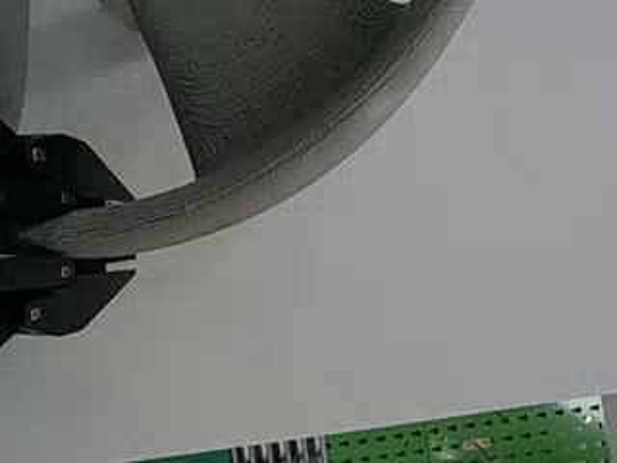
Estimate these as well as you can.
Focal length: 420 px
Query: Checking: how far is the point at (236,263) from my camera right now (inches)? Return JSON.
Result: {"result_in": 10.8}
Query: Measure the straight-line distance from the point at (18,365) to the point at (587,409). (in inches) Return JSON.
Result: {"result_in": 54.1}
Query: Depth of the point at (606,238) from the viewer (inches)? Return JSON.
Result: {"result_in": 11.0}
